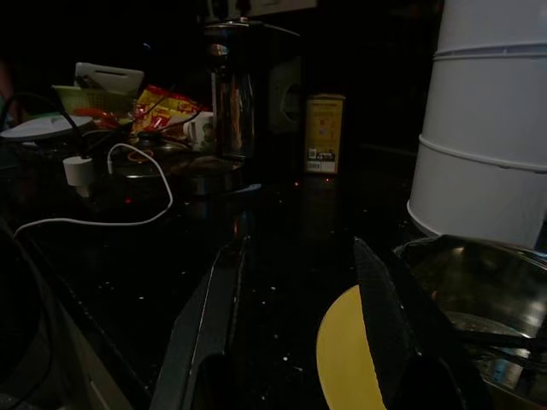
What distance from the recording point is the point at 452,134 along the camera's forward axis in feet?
1.221

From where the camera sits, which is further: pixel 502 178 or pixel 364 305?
pixel 502 178

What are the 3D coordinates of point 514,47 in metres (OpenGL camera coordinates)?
(0.210, 0.132, -0.306)

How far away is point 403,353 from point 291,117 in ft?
1.790

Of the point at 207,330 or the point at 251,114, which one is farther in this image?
the point at 251,114

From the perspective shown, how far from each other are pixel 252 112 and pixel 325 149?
150 mm

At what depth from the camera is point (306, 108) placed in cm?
60.4

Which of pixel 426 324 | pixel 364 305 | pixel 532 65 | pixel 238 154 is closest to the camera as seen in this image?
pixel 426 324

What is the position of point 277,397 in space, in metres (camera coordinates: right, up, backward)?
(0.001, -0.114, -0.198)

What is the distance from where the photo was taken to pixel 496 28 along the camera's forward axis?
0.312 meters

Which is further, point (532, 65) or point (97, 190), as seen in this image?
point (97, 190)

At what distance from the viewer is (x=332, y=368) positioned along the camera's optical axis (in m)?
0.186

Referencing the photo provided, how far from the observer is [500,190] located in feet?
1.123

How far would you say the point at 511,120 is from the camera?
1.056 feet

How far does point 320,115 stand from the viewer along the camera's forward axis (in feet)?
1.974

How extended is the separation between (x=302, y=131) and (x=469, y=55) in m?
0.308

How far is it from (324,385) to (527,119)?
0.969 ft

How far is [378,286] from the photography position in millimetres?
86

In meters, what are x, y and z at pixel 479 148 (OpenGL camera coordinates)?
(0.206, 0.051, -0.351)

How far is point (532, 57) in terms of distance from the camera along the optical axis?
0.301m

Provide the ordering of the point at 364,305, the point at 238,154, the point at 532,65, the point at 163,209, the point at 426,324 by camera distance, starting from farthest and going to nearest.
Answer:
1. the point at 238,154
2. the point at 163,209
3. the point at 532,65
4. the point at 364,305
5. the point at 426,324

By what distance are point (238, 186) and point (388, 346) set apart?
0.474m

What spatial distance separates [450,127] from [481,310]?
0.216 metres
